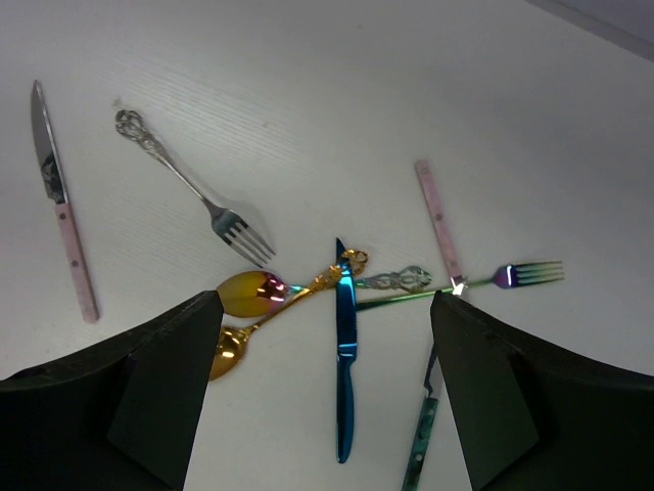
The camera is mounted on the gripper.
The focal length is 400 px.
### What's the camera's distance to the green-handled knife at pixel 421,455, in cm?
38.5 cm.

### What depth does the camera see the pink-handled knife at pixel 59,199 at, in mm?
379 mm.

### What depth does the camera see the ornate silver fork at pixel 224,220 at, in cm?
36.6 cm.

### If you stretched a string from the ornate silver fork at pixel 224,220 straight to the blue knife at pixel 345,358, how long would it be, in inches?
6.8 in.

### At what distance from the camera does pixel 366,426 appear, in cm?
39.0 cm.

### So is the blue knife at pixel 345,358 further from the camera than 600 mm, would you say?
No.

